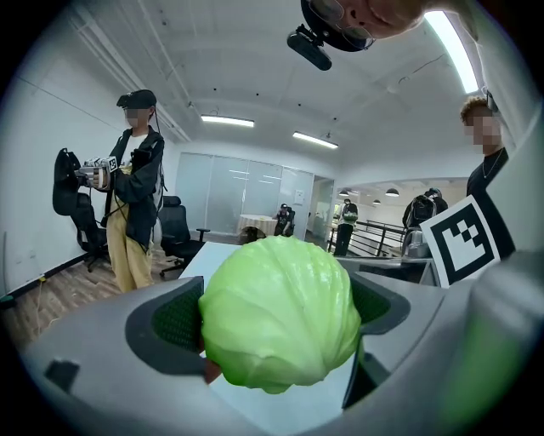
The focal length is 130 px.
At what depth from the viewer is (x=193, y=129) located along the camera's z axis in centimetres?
305.2

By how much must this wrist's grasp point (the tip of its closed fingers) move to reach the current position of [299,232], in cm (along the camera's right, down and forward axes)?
(85.5, 49.4, 409.6)

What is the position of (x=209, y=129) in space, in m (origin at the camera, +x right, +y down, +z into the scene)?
(-1.915, -2.562, 3.186)

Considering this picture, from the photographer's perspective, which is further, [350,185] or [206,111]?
[350,185]

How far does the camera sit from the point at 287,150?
3809 millimetres

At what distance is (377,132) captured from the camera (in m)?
2.65

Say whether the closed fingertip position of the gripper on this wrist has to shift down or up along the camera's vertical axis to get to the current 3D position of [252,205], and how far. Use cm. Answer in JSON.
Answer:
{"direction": "up", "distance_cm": 35.1}

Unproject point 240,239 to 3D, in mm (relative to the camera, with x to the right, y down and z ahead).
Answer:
(-920, 660, 3421)

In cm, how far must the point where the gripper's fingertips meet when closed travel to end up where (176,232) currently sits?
209.8

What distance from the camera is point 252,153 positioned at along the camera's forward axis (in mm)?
3591

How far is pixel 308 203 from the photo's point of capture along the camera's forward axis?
4169mm

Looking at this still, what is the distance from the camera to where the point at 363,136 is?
3.17m

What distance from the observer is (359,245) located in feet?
11.14

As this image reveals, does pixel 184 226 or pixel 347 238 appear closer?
pixel 184 226

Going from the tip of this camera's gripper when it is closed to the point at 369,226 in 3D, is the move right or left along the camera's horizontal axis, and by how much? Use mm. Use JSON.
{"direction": "right", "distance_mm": 2699}

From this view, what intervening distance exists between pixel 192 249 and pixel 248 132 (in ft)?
11.67

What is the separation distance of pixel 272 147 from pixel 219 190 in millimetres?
2051

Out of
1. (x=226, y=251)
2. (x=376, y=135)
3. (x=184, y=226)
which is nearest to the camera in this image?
(x=226, y=251)

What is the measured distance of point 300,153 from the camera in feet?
12.82

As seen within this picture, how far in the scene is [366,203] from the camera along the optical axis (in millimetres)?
3567

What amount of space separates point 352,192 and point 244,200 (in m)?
3.70

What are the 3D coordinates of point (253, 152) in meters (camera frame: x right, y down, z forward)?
(-0.599, -1.908, 3.596)

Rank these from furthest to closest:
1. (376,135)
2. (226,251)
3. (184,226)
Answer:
(376,135)
(184,226)
(226,251)

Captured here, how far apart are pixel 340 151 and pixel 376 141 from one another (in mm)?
1494

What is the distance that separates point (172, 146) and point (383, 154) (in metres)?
5.71

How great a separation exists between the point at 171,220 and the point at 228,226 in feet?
6.92

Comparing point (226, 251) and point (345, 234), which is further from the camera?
point (345, 234)
